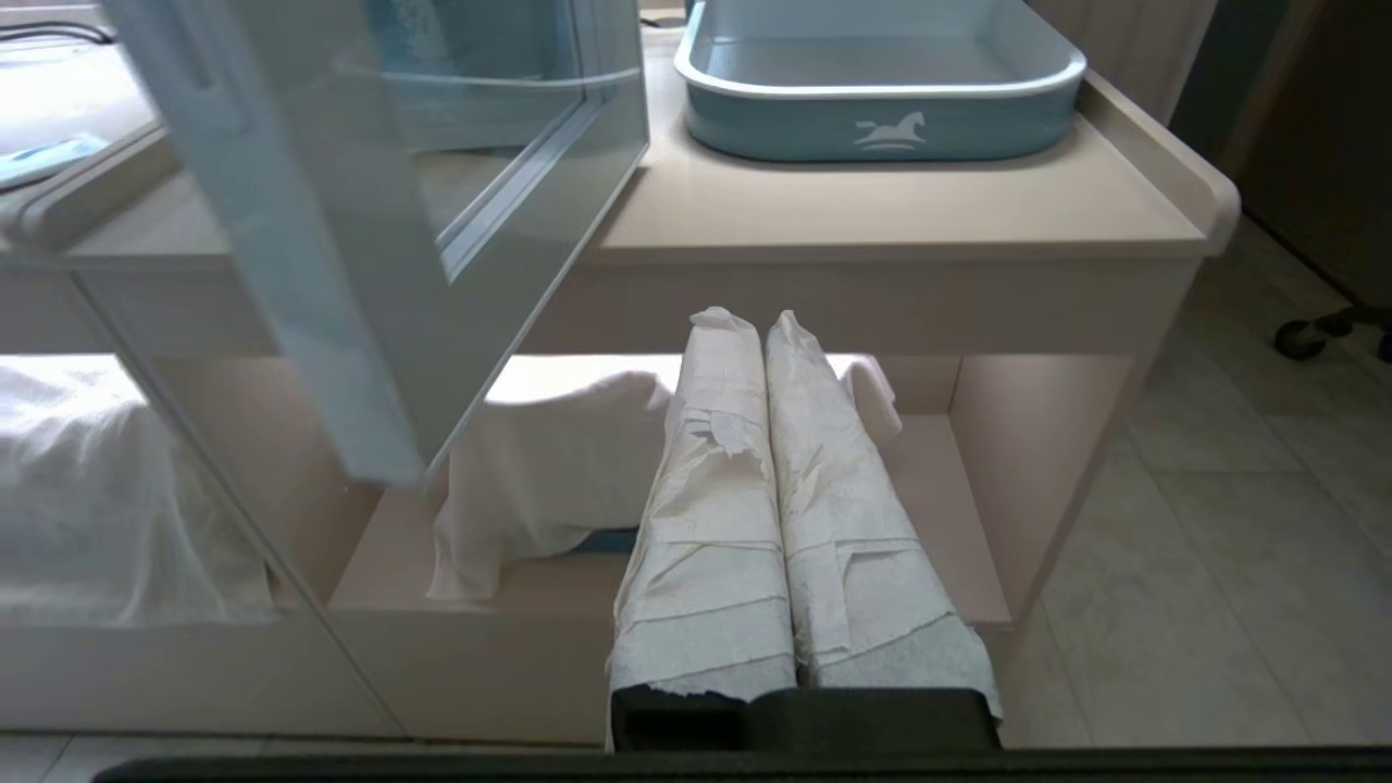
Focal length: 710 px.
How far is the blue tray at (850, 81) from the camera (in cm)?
56.2
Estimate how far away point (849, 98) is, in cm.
54.7
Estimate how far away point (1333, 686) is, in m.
1.17
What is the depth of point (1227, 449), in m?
1.50
